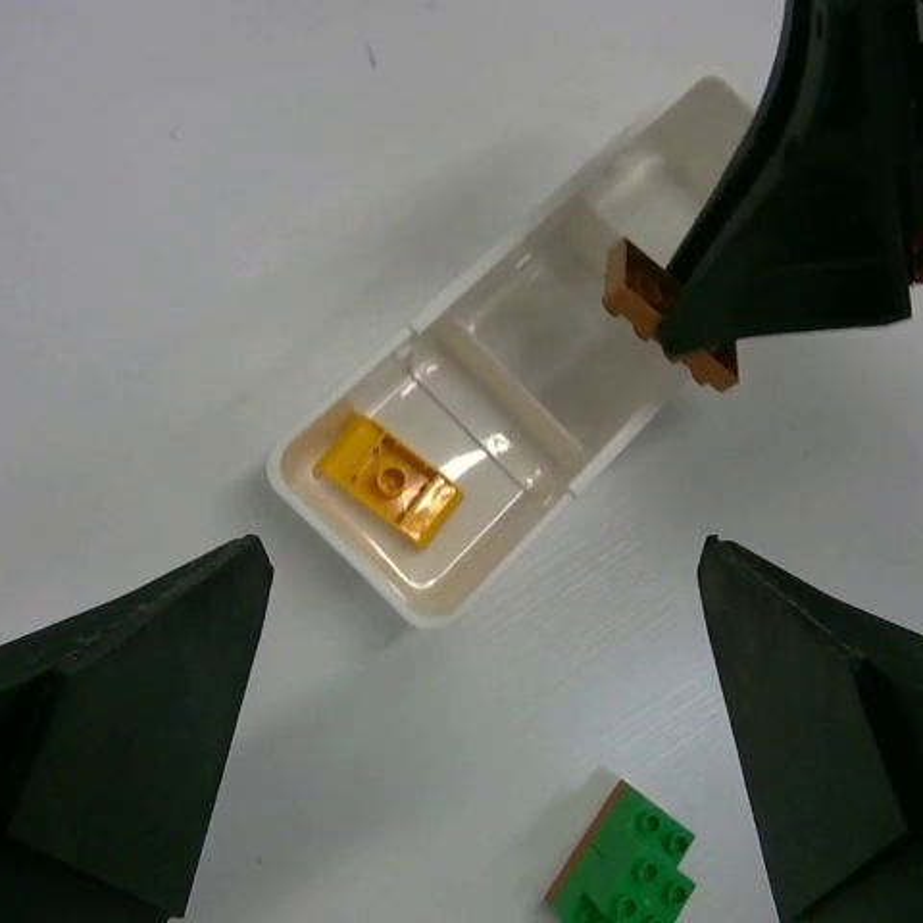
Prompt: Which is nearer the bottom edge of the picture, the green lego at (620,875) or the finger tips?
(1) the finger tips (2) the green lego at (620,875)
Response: (2) the green lego at (620,875)

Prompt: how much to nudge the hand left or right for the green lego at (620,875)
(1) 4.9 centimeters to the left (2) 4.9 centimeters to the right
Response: (2) 4.9 centimeters to the right

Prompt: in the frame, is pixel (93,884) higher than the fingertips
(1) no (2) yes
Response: (1) no

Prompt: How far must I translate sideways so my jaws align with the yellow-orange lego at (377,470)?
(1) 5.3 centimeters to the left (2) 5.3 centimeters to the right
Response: (1) 5.3 centimeters to the left

